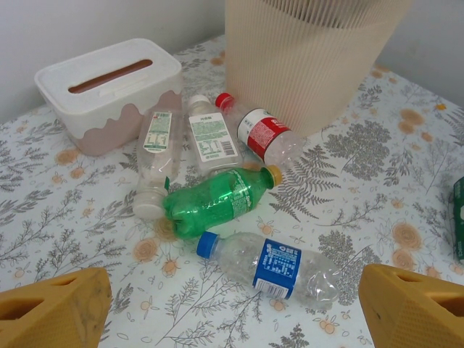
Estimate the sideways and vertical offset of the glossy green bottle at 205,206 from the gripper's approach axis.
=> Left: 32 mm; down: 107 mm.
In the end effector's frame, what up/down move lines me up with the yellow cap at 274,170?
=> Down: 91 mm.
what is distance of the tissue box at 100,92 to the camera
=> About 390 mm.
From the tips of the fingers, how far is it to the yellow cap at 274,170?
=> About 305 mm.
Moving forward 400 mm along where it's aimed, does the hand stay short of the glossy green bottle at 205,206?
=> No.
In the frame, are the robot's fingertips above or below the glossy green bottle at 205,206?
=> Below.
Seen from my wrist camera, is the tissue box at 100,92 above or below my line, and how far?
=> Up: 6 mm.
